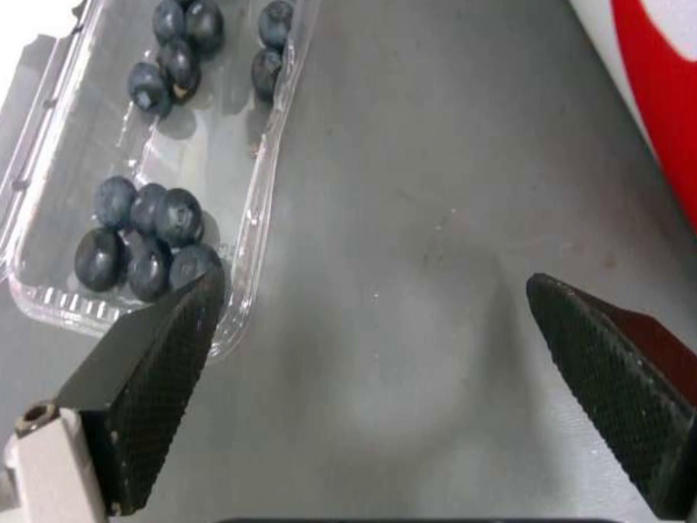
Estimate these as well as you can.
Which one is less deep in the scene, point [292, 308] or point [632, 338]?
[A] point [292, 308]
[B] point [632, 338]
B
Let me know whether point [71, 101] is farther from the camera than 400 millimeters.
[A] Yes
[B] No
B
I'd like the distance from the camera to point [165, 398].
[A] 202 millimeters
[B] 85 millimeters
[C] 55 millimeters
[D] 131 millimeters
B
Point [448, 156] is how far from the camera?
[A] 158 millimeters
[B] 305 millimeters
A
